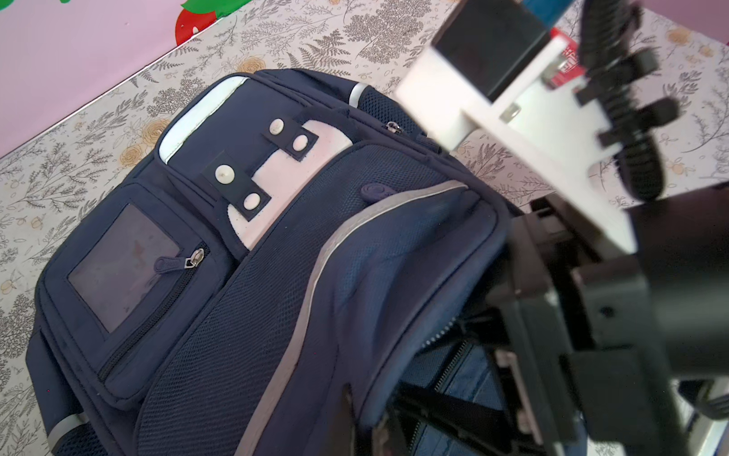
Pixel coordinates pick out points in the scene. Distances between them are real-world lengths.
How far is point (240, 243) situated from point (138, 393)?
0.371ft

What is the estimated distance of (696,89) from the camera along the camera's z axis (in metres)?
0.379

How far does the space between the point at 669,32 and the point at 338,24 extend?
465mm

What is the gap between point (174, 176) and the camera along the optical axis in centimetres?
27.4

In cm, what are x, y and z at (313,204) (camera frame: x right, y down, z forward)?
(-3.5, -1.4, 20.6)

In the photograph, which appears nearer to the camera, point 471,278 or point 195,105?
point 471,278

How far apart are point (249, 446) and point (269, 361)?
0.037m

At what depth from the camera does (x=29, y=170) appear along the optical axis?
37.7 centimetres

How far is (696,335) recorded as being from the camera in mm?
82

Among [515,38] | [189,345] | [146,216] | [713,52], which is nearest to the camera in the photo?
[515,38]

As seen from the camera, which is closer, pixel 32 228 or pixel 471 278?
pixel 471 278

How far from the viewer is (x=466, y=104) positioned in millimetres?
97

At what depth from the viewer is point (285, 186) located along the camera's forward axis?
0.234 metres

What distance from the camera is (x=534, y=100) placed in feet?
0.317

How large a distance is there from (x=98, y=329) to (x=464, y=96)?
30.2 centimetres

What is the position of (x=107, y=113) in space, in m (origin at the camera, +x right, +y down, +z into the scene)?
(-0.345, -0.144, 0.405)

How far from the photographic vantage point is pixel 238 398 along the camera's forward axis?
169 millimetres
